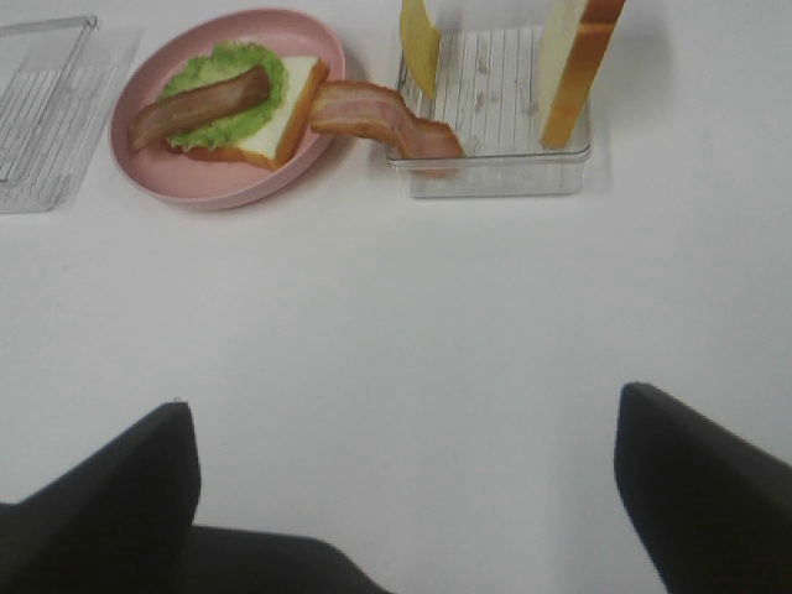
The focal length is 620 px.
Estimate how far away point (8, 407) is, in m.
0.436
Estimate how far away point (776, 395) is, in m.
0.328
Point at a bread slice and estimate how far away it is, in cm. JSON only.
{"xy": [267, 149], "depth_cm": 46.5}
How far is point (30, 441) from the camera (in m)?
0.419
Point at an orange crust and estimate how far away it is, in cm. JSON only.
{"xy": [224, 154], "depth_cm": 48.3}
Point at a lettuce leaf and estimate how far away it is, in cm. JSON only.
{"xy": [232, 58], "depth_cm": 51.3}
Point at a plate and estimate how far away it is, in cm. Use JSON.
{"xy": [175, 178], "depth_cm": 49.5}
